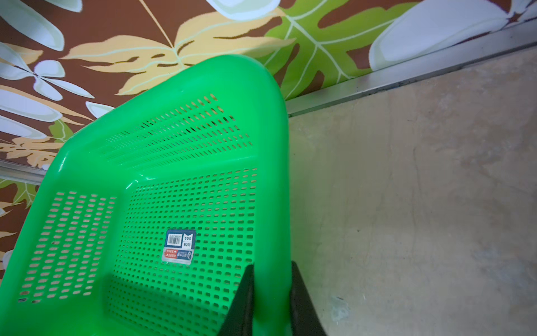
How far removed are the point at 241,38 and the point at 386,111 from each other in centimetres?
15.8

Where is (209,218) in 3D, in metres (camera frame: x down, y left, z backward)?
(0.057, 0.068, -0.226)

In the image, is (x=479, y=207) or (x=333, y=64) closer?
(x=479, y=207)

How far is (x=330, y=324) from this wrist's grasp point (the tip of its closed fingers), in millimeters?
100

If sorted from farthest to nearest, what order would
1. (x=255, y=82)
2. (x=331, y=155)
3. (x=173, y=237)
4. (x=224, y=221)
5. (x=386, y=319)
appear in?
(x=173, y=237) → (x=224, y=221) → (x=331, y=155) → (x=386, y=319) → (x=255, y=82)

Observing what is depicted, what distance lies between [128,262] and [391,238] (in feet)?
1.084

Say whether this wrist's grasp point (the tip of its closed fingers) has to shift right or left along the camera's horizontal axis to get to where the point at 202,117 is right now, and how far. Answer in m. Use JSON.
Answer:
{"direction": "left", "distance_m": 0.062}

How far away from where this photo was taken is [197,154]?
0.234 metres

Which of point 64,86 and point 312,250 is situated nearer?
point 312,250

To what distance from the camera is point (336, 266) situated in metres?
0.161

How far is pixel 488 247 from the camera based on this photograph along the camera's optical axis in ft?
0.411

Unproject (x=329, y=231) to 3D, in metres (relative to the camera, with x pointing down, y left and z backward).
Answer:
(0.055, -0.056, -0.172)

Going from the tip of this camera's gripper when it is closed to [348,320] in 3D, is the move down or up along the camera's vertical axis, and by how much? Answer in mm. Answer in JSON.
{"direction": "down", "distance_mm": 60}

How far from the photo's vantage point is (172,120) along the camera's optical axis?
0.605 feet

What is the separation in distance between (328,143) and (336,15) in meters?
0.108

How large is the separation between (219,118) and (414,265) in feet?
0.628

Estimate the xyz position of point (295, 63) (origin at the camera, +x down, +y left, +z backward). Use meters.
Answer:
(-0.110, -0.033, -0.217)

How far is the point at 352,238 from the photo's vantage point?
0.532 feet

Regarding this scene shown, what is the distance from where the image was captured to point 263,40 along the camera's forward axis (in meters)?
0.193

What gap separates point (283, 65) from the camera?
0.715 ft

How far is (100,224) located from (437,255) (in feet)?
1.333

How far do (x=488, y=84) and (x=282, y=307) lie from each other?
0.221 meters

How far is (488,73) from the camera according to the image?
15.4cm

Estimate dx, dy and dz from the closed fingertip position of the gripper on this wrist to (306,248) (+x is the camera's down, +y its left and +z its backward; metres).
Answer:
(0.020, -0.036, -0.081)

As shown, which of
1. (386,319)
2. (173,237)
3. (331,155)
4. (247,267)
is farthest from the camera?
(173,237)

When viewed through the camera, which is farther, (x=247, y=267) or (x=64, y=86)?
(x=64, y=86)

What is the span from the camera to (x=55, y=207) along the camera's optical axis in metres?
0.250
